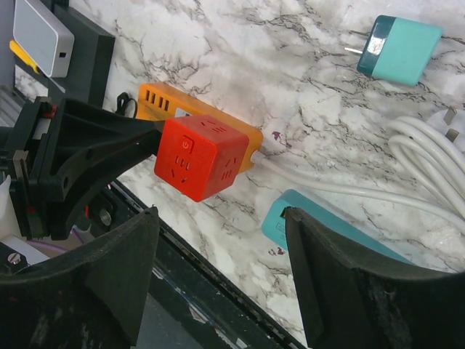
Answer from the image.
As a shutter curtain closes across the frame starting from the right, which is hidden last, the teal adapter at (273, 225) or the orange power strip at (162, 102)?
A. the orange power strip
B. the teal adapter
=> A. the orange power strip
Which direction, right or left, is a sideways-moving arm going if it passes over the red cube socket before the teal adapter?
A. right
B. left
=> A. right
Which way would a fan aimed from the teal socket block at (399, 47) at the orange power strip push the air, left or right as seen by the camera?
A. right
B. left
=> B. left
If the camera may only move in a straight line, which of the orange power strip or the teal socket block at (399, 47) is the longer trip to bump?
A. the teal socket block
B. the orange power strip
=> B. the orange power strip
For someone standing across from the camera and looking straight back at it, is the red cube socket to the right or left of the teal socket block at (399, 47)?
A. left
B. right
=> B. right
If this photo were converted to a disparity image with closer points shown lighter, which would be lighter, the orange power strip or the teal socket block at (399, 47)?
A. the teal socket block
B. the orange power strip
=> A. the teal socket block
